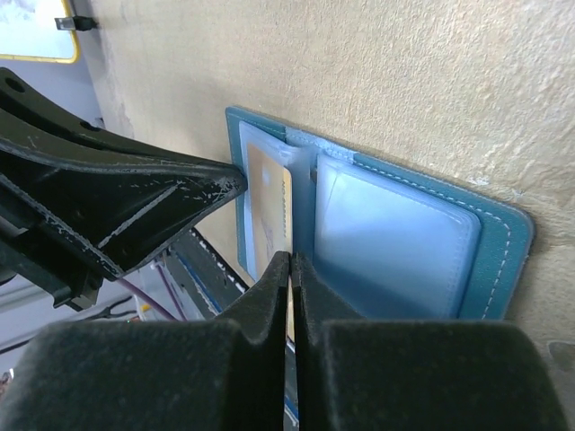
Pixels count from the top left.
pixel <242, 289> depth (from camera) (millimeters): 269
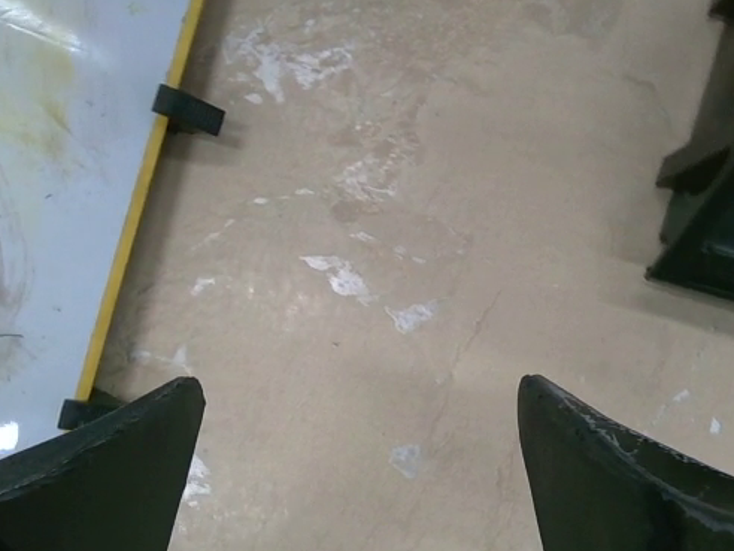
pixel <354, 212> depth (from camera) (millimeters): 293
